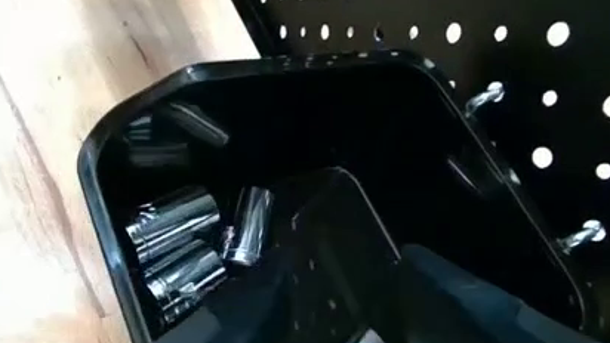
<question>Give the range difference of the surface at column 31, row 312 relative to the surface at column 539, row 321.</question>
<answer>3.7 inches</answer>
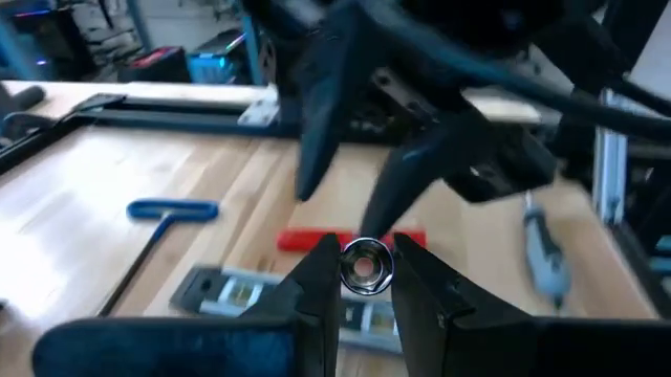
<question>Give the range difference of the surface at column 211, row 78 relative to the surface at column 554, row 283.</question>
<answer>60.8 inches</answer>
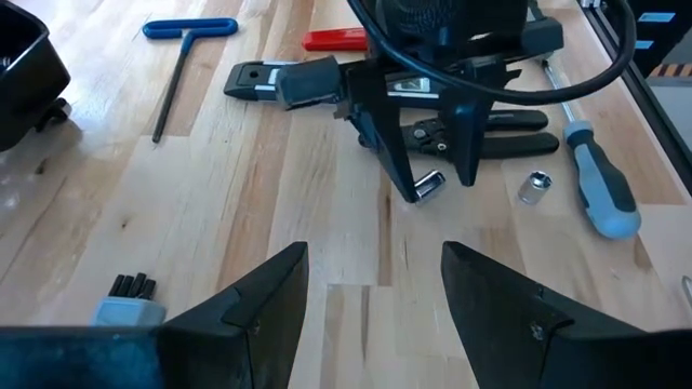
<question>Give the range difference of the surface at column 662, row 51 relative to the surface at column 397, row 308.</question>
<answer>12.7 inches</answer>
